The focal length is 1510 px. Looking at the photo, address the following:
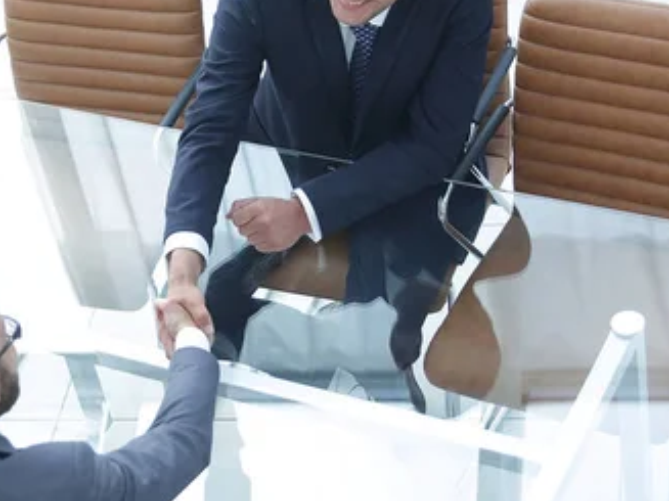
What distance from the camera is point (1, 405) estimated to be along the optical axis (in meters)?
2.23

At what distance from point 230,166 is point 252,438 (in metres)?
0.69

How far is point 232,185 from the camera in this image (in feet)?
10.1

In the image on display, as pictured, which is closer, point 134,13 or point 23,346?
point 23,346

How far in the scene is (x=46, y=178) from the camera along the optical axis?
10.3 feet

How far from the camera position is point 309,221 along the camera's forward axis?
2888 mm

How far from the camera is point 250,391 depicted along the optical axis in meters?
2.66

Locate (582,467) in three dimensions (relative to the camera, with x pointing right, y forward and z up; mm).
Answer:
(405, 2494, -356)

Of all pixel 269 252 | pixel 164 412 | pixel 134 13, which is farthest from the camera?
pixel 134 13

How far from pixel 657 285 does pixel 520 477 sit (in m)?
0.53

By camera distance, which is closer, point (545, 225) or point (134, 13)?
point (545, 225)

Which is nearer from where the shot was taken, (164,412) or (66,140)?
(164,412)

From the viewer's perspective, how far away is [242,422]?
260 centimetres

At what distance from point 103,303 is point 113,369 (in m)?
0.19

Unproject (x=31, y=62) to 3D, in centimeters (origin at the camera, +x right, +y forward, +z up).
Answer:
(-74, 367, 46)

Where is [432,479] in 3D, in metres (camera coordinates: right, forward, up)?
(0.16, 2.48, -0.38)

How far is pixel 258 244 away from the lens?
2895 mm

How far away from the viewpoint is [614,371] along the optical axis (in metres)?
2.63

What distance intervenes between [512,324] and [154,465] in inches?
32.0

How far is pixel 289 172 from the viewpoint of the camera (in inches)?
121

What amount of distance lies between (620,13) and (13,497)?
1.67 meters

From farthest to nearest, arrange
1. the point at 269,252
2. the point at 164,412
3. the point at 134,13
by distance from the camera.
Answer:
1. the point at 134,13
2. the point at 269,252
3. the point at 164,412

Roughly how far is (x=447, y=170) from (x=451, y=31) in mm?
275
